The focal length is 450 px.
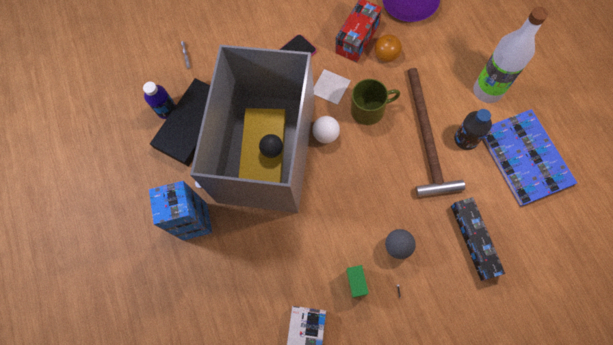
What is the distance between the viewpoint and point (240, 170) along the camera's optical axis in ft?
3.541

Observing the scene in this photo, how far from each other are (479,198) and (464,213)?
0.077m

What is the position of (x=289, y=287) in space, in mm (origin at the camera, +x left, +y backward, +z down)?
(40, -1024, 260)

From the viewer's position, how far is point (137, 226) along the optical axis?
3.570 feet

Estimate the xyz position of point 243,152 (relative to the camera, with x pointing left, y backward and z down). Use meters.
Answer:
(0.153, -1.093, -0.047)

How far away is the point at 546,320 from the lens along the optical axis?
3.191 feet

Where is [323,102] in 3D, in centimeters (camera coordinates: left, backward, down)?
(-4.3, -116.6, -18.1)

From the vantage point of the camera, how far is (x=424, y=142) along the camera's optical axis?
109.9cm

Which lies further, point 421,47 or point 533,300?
point 421,47

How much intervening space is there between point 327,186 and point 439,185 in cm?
26.3

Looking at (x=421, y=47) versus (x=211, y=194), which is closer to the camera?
(x=211, y=194)

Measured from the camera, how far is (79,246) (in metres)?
1.080

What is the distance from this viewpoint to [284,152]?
112.4 cm

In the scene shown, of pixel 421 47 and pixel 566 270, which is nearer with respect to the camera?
pixel 566 270

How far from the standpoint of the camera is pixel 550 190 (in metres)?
1.044

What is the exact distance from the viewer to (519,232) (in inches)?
40.73

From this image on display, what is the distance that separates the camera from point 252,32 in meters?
1.246

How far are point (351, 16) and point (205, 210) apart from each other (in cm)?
61.1

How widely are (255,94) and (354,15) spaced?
0.325 meters

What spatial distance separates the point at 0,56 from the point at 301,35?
33.37 inches

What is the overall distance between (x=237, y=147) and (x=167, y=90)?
25.7 cm
